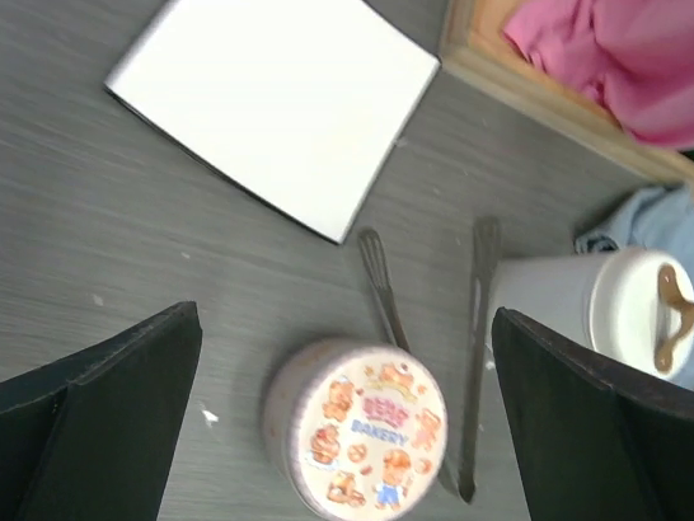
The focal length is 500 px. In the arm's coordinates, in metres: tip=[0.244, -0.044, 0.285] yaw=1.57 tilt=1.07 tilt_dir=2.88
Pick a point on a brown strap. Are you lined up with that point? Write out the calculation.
Brown strap: pixel (670, 291)
Where the gripper would land if lowered vertically: (201, 317)
Error right in the picture ≈ 0.322 m
Error up in the picture ≈ 0.023 m
Picture right, in the arm's axes = (cos(yaw), sin(yaw)) = (cos(1.57), sin(1.57)) = (0.001, 1.000)
Picture up, in the arm's axes = (-sin(yaw), cos(yaw)) = (-1.000, 0.001)
Move = error right * picture right + error up * picture up = 0.322 * (0.001, 1.000) + 0.023 * (-1.000, 0.001) = (-0.023, 0.322) m
Target = tip + move = (0.244, -0.044) + (-0.023, 0.322) = (0.221, 0.278) m
Length of the move = sqrt((-0.023)^2 + 0.322^2) = 0.323 m
Lined up (within 0.02 m)? 0.323 >= 0.02, so no
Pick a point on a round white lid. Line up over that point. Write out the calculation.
Round white lid: pixel (629, 319)
Where the gripper would land if lowered vertically: (201, 317)
Error right in the picture ≈ 0.290 m
Error up in the picture ≈ 0.001 m
Picture right, in the arm's axes = (cos(yaw), sin(yaw)) = (cos(1.57), sin(1.57)) = (0.001, 1.000)
Picture up, in the arm's axes = (-sin(yaw), cos(yaw)) = (-1.000, 0.001)
Move = error right * picture right + error up * picture up = 0.290 * (0.001, 1.000) + 0.001 * (-1.000, 0.001) = (-0.001, 0.290) m
Target = tip + move = (0.244, -0.044) + (-0.001, 0.290) = (0.243, 0.246) m
Length of the move = sqrt((-0.001)^2 + 0.290^2) = 0.290 m
Lined up already (within 0.02 m)? 0.290 >= 0.02, so no
